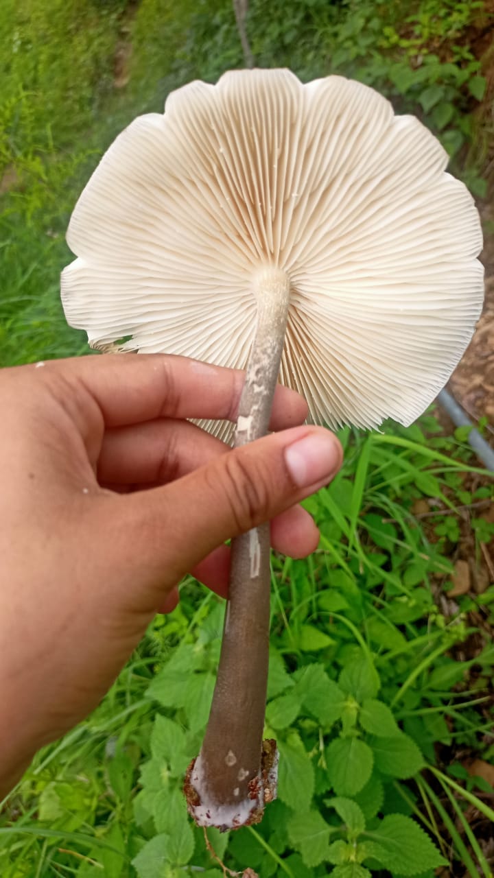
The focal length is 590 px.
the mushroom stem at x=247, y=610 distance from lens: 15.9 centimeters
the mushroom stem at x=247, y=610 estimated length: 15.2 centimeters
